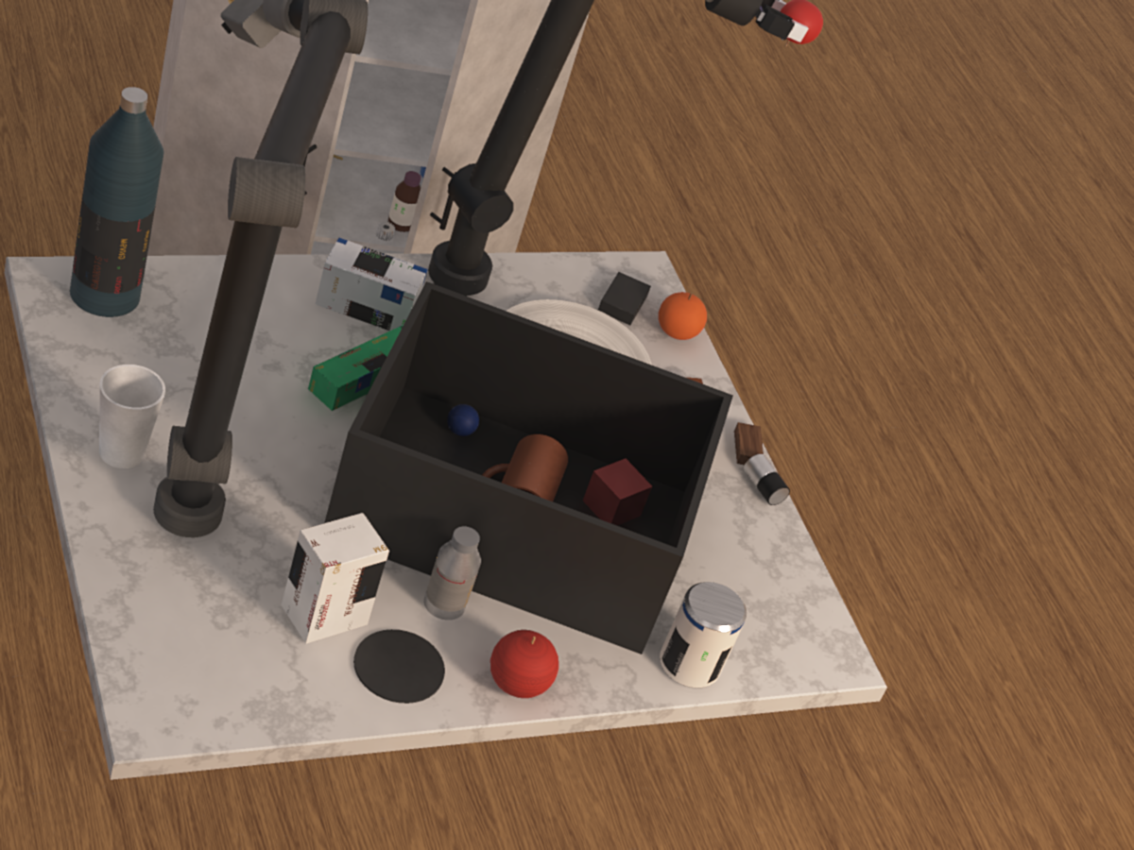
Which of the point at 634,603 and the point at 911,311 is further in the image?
the point at 911,311

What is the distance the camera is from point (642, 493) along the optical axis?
2674 mm

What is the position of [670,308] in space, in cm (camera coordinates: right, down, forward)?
(14.0, -15.8, 295.2)

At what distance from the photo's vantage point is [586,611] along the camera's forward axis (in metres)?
2.528

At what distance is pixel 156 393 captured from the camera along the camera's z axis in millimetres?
2529

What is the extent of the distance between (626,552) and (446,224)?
1372mm

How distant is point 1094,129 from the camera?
5403mm

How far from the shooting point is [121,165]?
257.5cm

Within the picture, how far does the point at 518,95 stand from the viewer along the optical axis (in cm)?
275.9

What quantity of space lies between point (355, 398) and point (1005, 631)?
1722mm

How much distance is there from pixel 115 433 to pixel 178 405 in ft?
0.508

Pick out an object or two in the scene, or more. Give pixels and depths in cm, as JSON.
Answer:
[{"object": "can", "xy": [702, 635], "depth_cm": 246.8}, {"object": "box", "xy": [334, 577], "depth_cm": 236.9}]

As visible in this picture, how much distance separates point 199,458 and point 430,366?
0.409 m

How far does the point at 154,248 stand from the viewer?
3944 mm

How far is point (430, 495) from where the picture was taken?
8.117 feet

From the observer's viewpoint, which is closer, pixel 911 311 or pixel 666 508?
pixel 666 508

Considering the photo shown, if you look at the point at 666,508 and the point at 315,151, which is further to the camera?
the point at 315,151

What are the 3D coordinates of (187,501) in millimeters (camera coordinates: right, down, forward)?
(-430, 86, 2480)
